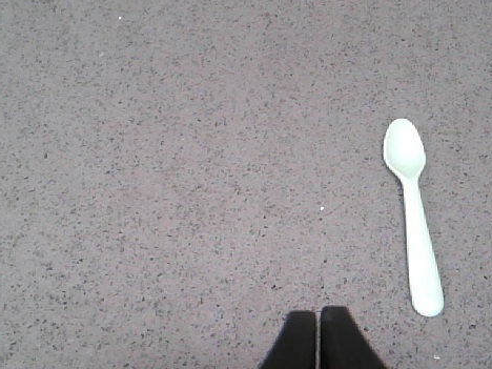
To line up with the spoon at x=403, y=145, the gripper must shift right.
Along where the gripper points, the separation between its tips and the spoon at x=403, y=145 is 29.1 cm.
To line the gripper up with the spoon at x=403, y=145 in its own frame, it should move 7.2 cm right and 2.9 cm down.
